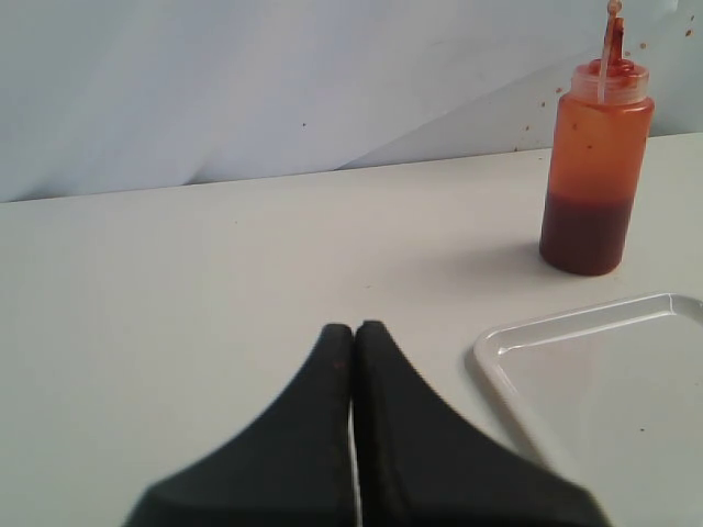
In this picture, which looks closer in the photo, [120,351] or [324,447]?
[324,447]

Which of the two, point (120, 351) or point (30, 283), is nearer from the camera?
point (120, 351)

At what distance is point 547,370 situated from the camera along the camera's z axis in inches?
14.84

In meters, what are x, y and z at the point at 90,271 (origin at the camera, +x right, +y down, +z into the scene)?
(-0.254, 0.032, 0.536)

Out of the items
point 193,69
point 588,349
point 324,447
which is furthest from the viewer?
point 193,69

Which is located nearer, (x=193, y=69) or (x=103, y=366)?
(x=103, y=366)

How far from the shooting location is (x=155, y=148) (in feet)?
2.221

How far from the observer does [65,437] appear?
13.93 inches

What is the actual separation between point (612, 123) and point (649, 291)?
0.146m

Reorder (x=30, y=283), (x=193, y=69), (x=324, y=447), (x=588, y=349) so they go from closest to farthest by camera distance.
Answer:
1. (x=324, y=447)
2. (x=588, y=349)
3. (x=30, y=283)
4. (x=193, y=69)

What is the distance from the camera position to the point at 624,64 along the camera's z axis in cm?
41.5

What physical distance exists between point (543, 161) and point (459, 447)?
27.36 inches

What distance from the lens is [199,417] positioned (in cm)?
36.1

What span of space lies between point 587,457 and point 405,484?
303mm

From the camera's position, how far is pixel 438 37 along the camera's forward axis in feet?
2.145

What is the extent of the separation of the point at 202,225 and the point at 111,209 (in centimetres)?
13.7

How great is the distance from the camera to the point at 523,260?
0.504 meters

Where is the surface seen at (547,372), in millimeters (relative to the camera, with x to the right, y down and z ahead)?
(136, 92, 375)

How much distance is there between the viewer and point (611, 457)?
1.032ft

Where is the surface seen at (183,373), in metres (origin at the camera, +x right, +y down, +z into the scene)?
(-0.121, 0.099, 0.398)

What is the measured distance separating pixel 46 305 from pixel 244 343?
20.0 cm

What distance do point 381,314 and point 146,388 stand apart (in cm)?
18.6

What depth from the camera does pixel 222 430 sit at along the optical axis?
350 millimetres
